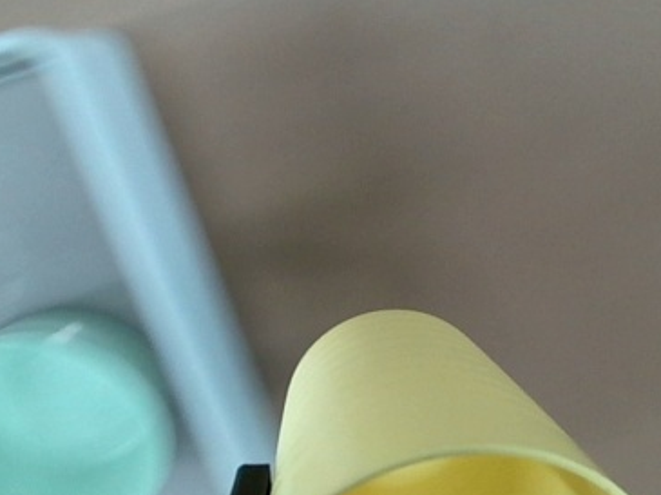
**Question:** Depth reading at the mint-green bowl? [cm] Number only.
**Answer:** 38.0

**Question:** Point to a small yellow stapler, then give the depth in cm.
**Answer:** small yellow stapler not visible

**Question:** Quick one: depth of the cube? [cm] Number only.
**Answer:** no cube visible

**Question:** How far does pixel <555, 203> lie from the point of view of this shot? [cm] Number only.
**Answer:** 34.9

